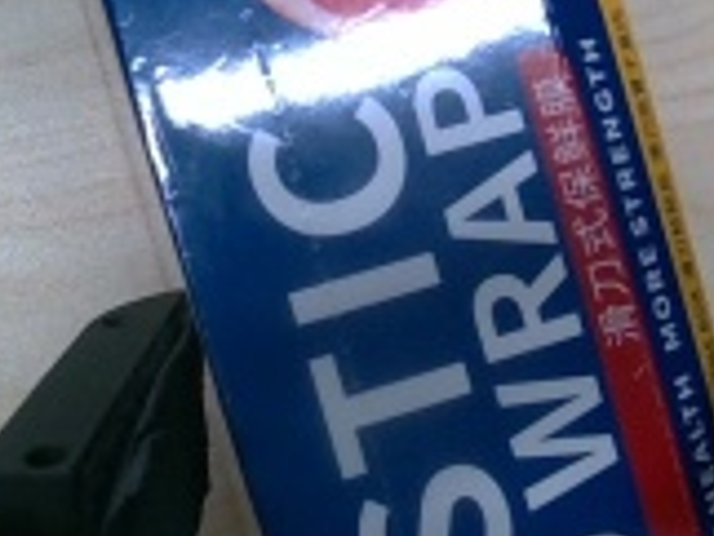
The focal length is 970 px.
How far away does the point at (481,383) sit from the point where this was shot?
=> Roughly 7.4 cm.
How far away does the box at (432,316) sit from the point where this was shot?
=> Roughly 7.4 cm.
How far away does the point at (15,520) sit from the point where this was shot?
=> Roughly 6.6 cm.
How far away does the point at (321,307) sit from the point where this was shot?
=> Roughly 7.2 cm.
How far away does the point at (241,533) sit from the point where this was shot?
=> Roughly 13.2 cm.
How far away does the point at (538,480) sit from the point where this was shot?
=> Roughly 7.4 cm.
